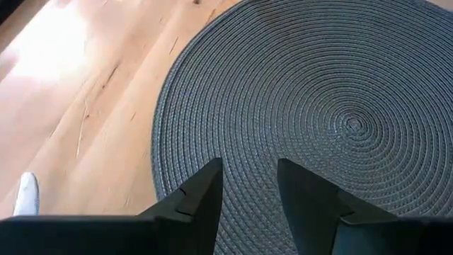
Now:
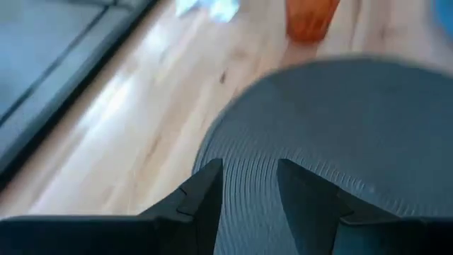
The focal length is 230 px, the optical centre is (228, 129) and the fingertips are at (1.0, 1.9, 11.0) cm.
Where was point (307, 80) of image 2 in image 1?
[297, 7]
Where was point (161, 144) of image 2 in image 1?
[119, 72]
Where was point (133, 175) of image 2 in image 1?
[84, 105]
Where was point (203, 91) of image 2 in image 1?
[173, 13]
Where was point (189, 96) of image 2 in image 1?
[155, 18]
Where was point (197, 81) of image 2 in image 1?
[166, 1]
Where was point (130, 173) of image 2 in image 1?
[79, 104]
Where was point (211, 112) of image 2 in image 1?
[181, 39]
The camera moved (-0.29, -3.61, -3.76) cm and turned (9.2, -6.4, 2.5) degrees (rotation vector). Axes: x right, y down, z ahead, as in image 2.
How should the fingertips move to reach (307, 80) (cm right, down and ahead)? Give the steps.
Same point in image 1: (297, 7)
Lens distortion: small
With the camera's turn undone = (297, 7) rotated by (-9.2, 6.4, -2.5) degrees = (316, 44)
Disparity in y = 44 - 80 = -36 px
Pixels from centre = 44 - 129 = -85 px
Depth = (focal length × move down - pixels from centre × move ahead) / disparity = (230 × (-3.61) - (-85) × (-3.76)) / (-36) = (-830.3 - 319.6) / (-36) = -1149.9 / (-36) = 31.9 cm
Right of the camera ≈ 11.1 cm
Down from the camera ≈ -6.9 cm
From the fingertips = (right, down, depth) - fingertips = (11.1, -6.9, 31.9) - (1.0, 1.9, 11.0) = (10.1, -8.8, 20.9) cm
Would closing now pinch that exact spot? no
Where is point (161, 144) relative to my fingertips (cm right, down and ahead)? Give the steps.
Same point in image 1: (119, 72)
Lens distortion: small
With the camera's turn undone = (119, 72) rotated by (-9.2, 6.4, -2.5) degrees = (150, 116)
Disparity in y = 116 - 144 = -28 px
Pixels from centre = 116 - 129 = -13 px
Depth = (focal length × move down - pixels from centre × move ahead) / disparity = (230 × (-3.61) - (-13) × (-3.76)) / (-28) = (-830.3 - 48.88) / (-28) = -879.18 / (-28) = 31.4 cm
Right of the camera = (x - centre x) × depth / focal length = (161 - 228) × 31.4 / 230 = -9.1 cm
Down from the camera = (y - centre y) × depth / focal length = (144 - 129) × 31.4 / 230 = 2.0 cm
From the fingertips = (right, down, depth) - fingertips = (-9.1, 2.0, 31.4) - (1.0, 1.9, 11.0) = (-10.1, 0.1, 20.4) cm
Would closing now pinch that exact spot? no
